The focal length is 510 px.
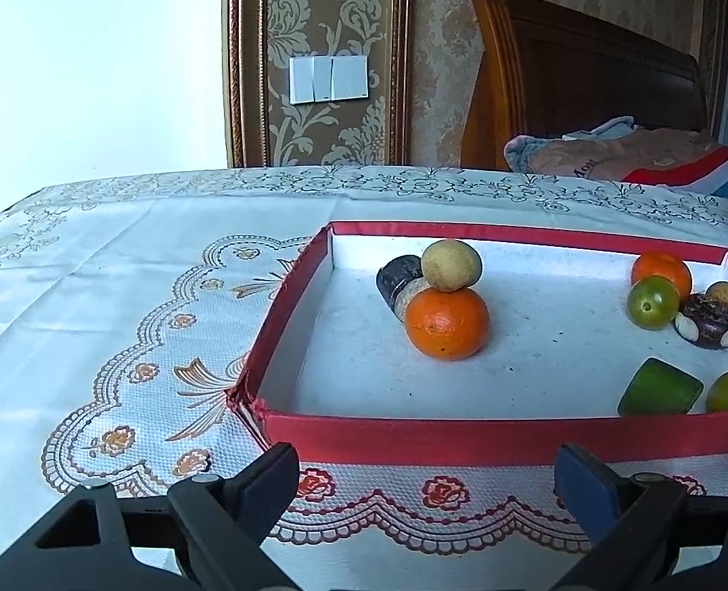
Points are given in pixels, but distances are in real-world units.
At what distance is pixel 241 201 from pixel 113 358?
27.5cm

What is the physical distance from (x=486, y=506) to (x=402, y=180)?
0.451 meters

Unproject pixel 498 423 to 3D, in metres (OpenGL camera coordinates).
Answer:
(0.049, -0.047, -0.176)

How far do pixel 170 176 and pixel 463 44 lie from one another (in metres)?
0.864

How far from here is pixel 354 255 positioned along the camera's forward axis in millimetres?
355

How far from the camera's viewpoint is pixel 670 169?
1.181m

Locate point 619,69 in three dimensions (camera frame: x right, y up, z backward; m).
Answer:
(0.861, 0.813, -1.484)

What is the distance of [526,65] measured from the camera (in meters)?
1.158

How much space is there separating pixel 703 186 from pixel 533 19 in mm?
706

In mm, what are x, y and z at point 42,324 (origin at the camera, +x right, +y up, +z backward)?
(-228, -16, -306)

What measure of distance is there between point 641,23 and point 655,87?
300 mm

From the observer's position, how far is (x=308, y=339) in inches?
10.98

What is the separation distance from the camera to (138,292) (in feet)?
1.125

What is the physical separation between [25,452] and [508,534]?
225mm

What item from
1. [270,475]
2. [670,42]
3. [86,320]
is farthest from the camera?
[670,42]

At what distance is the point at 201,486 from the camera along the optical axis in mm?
93

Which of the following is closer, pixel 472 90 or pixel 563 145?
pixel 563 145

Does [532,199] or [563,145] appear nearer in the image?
[532,199]

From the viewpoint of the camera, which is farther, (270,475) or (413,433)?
(413,433)

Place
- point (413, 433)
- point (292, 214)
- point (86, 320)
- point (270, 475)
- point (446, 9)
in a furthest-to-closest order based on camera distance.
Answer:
1. point (446, 9)
2. point (292, 214)
3. point (86, 320)
4. point (413, 433)
5. point (270, 475)

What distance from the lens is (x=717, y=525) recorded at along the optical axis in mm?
74

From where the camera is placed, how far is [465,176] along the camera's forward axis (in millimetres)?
594

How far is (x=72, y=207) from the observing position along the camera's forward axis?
53.4 centimetres
